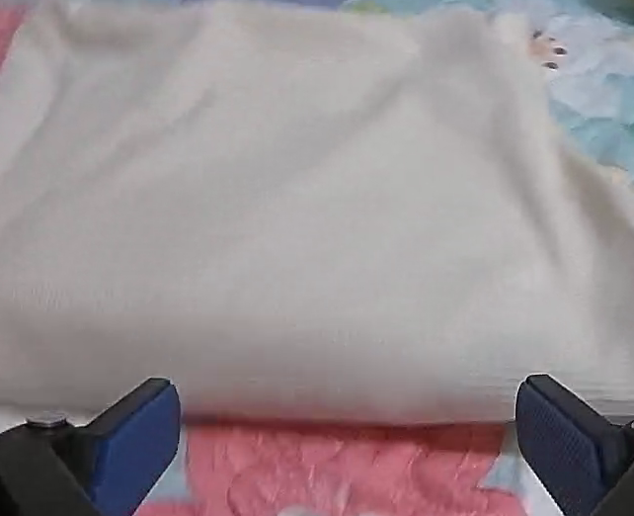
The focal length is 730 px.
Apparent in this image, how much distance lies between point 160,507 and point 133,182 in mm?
135

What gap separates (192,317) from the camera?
0.246 m

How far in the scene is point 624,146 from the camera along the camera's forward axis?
36.2 cm

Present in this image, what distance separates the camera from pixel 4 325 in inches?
10.17

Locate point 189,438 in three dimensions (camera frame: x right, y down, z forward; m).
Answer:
(-0.047, 0.067, 0.264)

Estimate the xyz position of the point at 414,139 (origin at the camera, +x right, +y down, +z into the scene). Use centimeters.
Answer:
(4.2, -5.1, 31.4)

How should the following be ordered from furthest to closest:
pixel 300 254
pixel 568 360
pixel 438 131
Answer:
pixel 438 131 > pixel 300 254 > pixel 568 360

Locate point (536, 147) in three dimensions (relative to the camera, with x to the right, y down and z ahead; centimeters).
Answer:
(9.4, -4.7, 30.4)

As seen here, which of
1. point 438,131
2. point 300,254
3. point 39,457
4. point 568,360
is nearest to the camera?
point 39,457

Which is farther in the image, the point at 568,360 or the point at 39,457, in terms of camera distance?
the point at 568,360

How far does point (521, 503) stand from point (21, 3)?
525 millimetres

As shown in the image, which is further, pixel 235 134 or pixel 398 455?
pixel 235 134

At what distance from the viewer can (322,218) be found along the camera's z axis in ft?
0.911

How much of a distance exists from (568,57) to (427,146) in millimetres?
179

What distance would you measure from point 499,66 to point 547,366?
171 millimetres

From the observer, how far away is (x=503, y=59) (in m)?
0.343

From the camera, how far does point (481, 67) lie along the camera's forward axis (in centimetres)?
34.2

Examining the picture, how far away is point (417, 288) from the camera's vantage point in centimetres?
25.1

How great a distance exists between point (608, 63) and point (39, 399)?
1.214 ft

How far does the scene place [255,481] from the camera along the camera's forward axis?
0.827ft

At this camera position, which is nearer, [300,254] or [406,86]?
[300,254]

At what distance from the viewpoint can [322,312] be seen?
243 mm

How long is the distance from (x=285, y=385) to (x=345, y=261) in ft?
0.160
